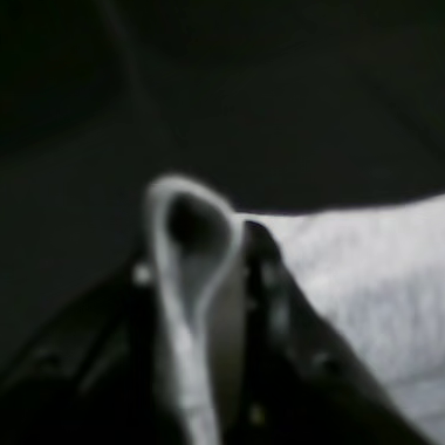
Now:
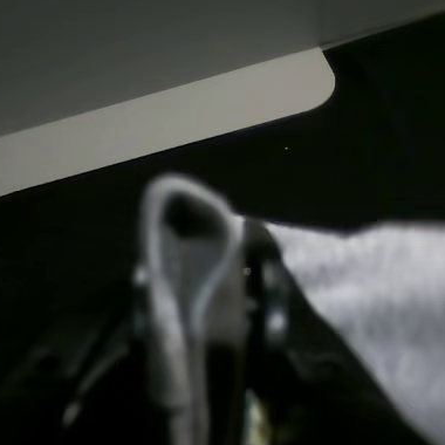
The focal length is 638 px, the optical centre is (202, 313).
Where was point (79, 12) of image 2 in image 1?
out of view
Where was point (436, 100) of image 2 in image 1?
[34, 3]
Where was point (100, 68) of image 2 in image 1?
out of view
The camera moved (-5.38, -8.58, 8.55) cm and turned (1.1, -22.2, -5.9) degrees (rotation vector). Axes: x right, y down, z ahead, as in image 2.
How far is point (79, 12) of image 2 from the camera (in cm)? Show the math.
Match in image 1: out of view, so can't triangulate
Estimated depth ≈ 35.2 cm
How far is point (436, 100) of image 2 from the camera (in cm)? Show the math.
Match in image 1: (34, 3)
Lens distortion: small
Without the rotation = (34, 3) rotated by (-1.1, 22.2, 5.9) degrees = (317, 20)
Parallax in x = 317 - 436 = -119 px
Pixels from centre = 317 - 202 = 115 px
Depth = (focal length × move right - pixels from centre × move ahead) / parallax = (638 × (-5.38) - 115 × 8.55) / (-119) = (-3432.44 - 983.25) / (-119) = -4415.69 / (-119) = 37.1 cm
